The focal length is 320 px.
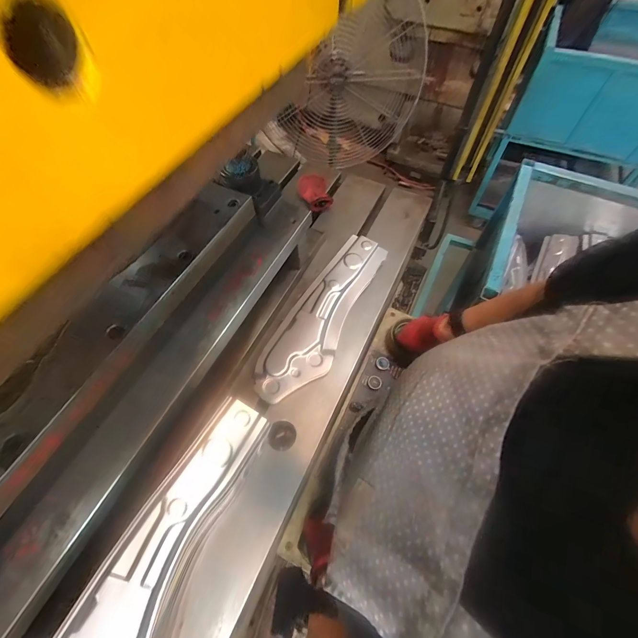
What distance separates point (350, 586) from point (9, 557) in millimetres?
422

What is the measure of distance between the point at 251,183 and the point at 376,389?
47.6cm

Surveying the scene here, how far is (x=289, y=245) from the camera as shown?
626 mm

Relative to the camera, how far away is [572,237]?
112.2 centimetres

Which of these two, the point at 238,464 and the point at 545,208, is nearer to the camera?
the point at 238,464

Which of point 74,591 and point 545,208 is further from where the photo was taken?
point 545,208

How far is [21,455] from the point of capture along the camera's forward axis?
0.365 metres

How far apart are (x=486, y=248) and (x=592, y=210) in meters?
0.347

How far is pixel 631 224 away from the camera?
1088mm

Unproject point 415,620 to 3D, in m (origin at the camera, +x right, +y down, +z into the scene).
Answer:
(0.052, 0.163, 0.171)

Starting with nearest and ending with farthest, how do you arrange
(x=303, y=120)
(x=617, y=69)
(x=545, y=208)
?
(x=545, y=208) → (x=617, y=69) → (x=303, y=120)

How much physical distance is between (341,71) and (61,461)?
1528 mm

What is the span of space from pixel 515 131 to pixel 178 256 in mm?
2159

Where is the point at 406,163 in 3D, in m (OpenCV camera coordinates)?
(0.715, -1.276, 2.586)

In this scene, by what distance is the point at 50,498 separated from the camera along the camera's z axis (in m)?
0.395

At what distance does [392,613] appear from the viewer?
0.599 ft

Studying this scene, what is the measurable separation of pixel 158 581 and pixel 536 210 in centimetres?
142.8

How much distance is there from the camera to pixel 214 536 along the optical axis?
1.701ft

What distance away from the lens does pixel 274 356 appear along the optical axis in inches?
24.51

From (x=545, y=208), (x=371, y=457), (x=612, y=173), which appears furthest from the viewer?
(x=612, y=173)

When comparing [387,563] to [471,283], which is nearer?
[387,563]

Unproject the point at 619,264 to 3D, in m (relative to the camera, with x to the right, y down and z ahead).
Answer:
(0.319, -0.058, 0.335)

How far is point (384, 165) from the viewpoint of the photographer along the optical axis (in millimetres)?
2625
